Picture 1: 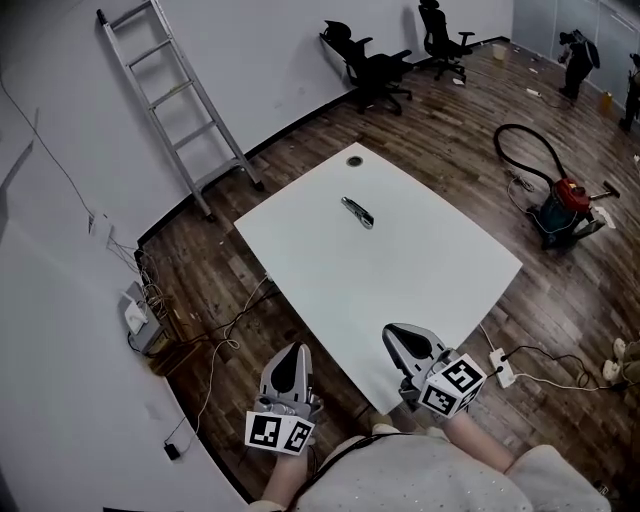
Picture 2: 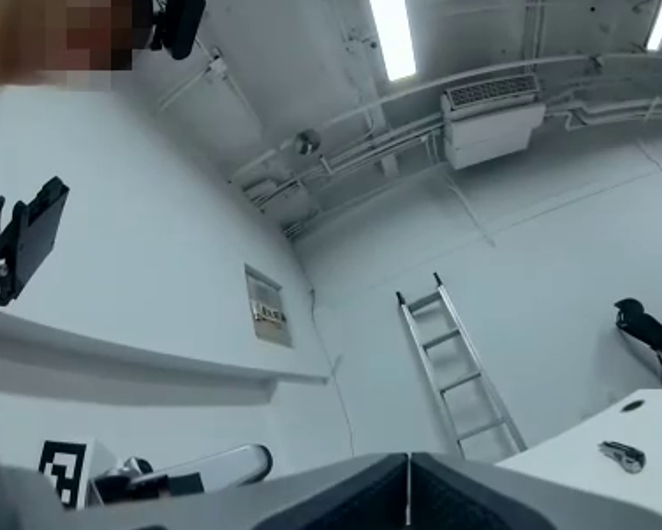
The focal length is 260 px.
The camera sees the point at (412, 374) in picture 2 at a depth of 1.96 m.
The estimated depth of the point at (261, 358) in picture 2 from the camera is 1.54 m.
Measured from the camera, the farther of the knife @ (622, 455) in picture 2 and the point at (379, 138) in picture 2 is the point at (379, 138) in picture 2.
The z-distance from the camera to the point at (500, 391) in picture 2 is 1.61 m.
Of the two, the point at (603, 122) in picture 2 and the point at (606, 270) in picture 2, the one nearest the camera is the point at (606, 270) in picture 2.
